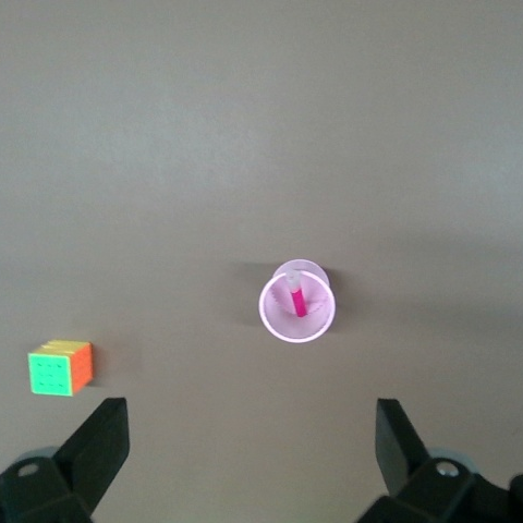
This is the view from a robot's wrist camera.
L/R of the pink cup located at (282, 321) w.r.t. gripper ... Right
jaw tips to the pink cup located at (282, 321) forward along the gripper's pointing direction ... 0.391 meters
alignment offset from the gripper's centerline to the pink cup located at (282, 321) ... Right by 0.015 meters, then down by 0.046 meters
